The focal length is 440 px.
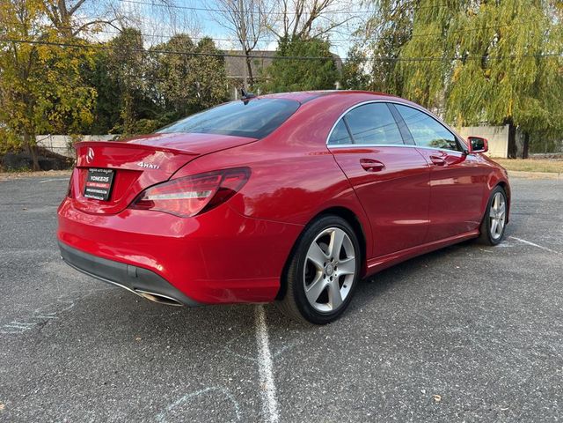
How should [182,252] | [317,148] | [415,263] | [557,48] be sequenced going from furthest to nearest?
[557,48] > [415,263] > [317,148] > [182,252]

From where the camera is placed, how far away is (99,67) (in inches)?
886

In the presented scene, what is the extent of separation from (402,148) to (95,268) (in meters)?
2.51

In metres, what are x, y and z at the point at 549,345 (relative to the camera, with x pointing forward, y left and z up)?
(2.68, -1.65, -0.83)

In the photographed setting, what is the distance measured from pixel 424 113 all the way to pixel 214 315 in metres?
2.74

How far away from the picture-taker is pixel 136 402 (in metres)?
2.16

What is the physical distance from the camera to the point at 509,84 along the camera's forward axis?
1742cm

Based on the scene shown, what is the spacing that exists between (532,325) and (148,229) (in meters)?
2.60

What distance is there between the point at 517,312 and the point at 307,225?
1739mm

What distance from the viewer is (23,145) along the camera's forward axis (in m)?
16.8

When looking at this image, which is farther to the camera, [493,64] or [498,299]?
[493,64]

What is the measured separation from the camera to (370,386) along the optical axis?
2277mm

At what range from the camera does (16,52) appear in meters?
15.0

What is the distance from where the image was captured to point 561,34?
56.3 feet

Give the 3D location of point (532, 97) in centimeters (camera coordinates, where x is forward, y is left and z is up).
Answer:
(1811, -1045, 474)

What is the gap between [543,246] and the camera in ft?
16.5

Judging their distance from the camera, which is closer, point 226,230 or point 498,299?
point 226,230

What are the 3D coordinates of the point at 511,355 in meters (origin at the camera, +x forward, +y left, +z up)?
(2.57, -1.36, -0.85)

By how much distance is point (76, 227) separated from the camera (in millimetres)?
2738

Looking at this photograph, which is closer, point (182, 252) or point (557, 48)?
point (182, 252)

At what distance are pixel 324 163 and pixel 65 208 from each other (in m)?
1.77

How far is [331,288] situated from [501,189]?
3.18 m

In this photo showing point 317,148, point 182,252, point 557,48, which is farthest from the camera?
point 557,48
